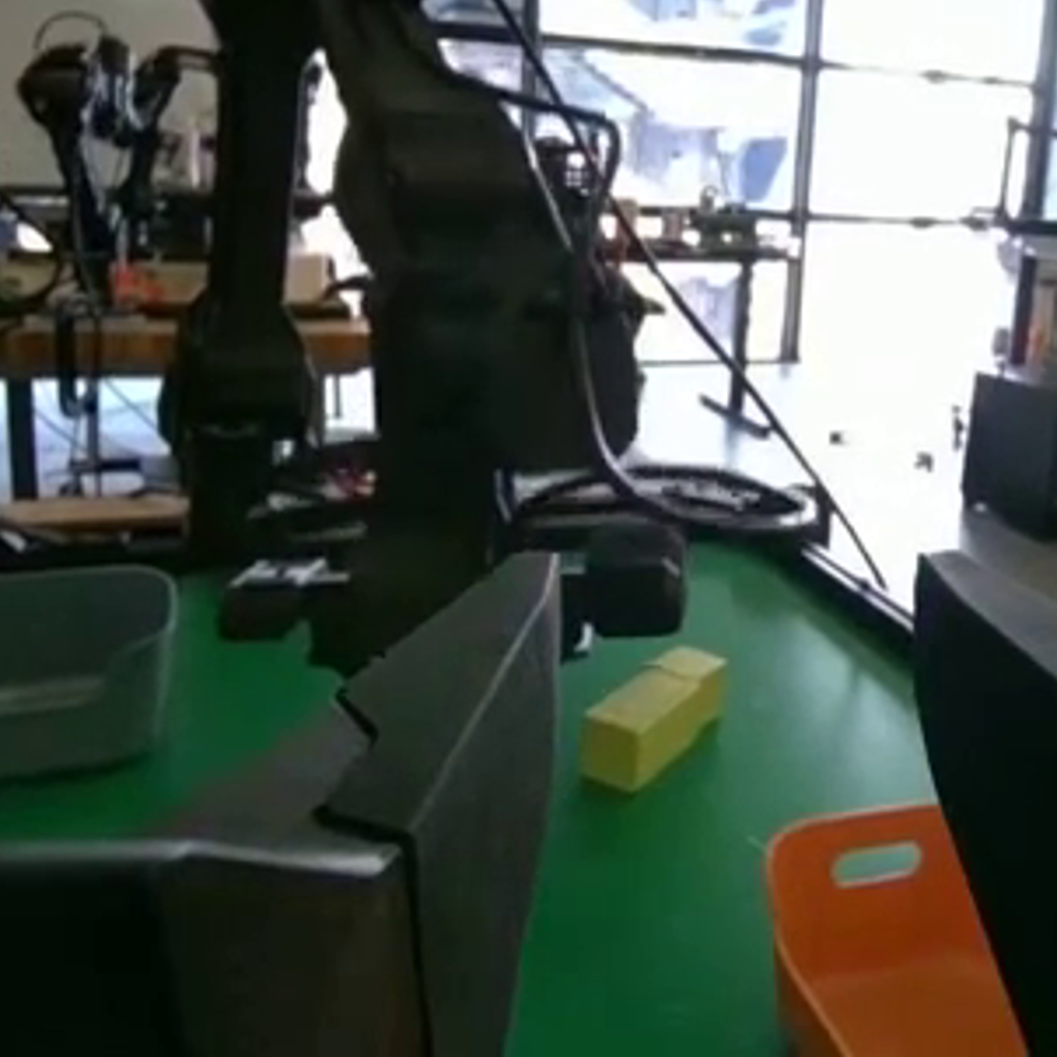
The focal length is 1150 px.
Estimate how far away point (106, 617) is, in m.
0.551
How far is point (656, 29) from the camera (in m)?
4.583
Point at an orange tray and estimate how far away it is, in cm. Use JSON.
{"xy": [890, 988], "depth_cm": 37.5}
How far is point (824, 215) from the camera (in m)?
4.798
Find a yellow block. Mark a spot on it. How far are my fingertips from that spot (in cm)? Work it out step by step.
Where the fingertips would meet: pixel (768, 618), depth ≈ 10.9 cm
Yellow block: pixel (649, 719), depth ≈ 50.8 cm
Ahead = object depth - fingertip depth = 50.8 - 10.9 = 39.9 cm
Right of the fingertips ≈ -1.4 cm
Down from the fingertips ≈ 11.3 cm
Total distance = √(ahead² + right² + down²) = √(39.9² + (-1.4)² + 11.3²) = 41.5 cm
